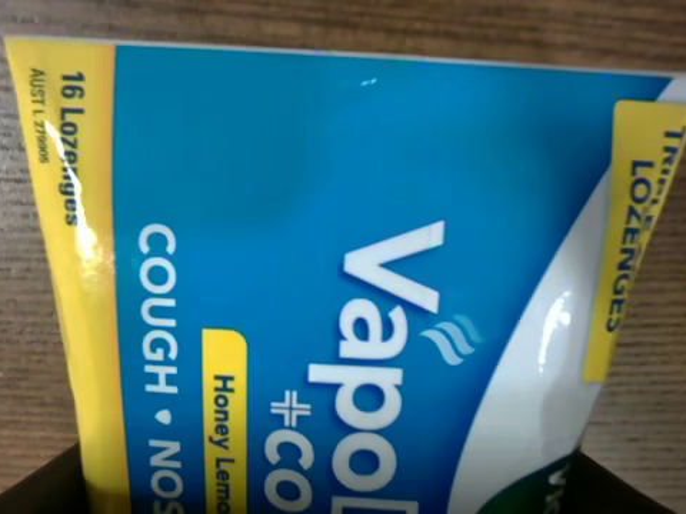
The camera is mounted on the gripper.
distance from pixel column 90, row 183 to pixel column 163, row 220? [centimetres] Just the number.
0.9

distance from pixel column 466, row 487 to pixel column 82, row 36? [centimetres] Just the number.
9.4

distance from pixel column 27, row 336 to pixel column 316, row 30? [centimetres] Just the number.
8.2

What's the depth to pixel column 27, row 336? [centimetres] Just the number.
9.2

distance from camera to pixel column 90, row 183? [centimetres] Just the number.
5.2

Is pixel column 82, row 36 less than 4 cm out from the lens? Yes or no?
no

